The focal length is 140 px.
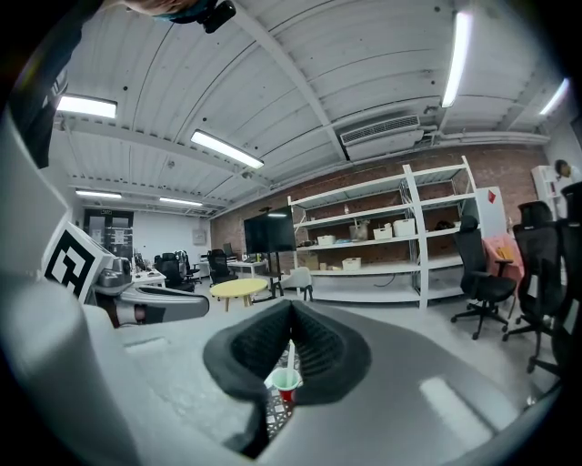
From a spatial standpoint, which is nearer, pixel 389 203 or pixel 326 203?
pixel 389 203

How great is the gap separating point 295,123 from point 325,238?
1.85 metres

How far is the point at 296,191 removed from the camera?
3.15 m

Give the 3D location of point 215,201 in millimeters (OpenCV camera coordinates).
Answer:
(-2538, -1042, 4130)

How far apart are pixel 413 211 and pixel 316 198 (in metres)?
1.49

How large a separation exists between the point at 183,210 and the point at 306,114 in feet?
16.94

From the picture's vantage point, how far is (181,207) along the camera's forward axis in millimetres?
4008

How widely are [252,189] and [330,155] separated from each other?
242.2cm

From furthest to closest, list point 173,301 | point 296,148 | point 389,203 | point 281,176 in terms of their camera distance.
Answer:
point 281,176, point 296,148, point 389,203, point 173,301

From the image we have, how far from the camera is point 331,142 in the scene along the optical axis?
7.261ft

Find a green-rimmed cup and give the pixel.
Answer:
[283,384]

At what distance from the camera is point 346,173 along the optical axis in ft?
8.27

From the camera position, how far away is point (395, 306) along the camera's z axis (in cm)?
158.4

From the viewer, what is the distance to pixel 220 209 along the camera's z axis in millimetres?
4912

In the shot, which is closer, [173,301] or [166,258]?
[173,301]

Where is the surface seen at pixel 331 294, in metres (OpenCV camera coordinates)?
(0.669, 1.040, 2.173)

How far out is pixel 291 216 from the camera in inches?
79.83

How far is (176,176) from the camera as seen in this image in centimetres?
250.5
